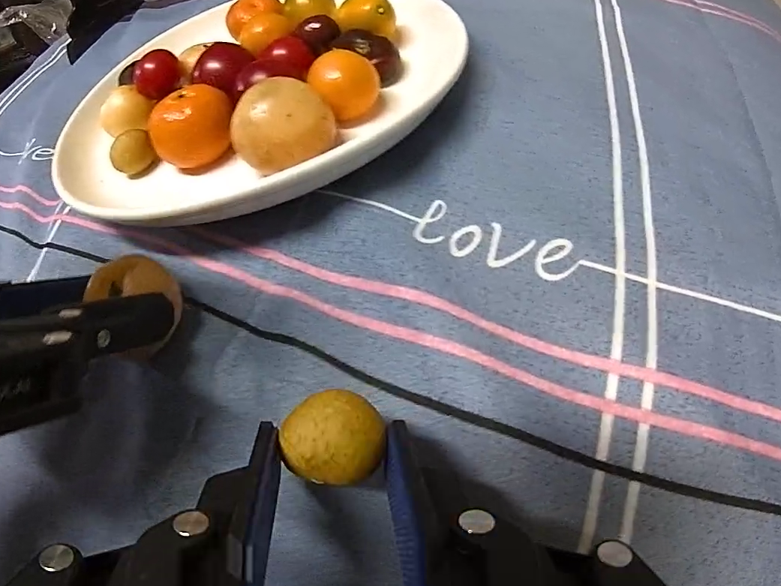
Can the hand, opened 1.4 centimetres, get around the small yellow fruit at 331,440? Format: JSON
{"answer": false}

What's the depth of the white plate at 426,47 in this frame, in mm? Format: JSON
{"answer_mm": 227}

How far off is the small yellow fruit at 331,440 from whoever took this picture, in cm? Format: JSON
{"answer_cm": 10.7}

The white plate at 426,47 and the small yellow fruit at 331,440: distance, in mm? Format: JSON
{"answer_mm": 225}

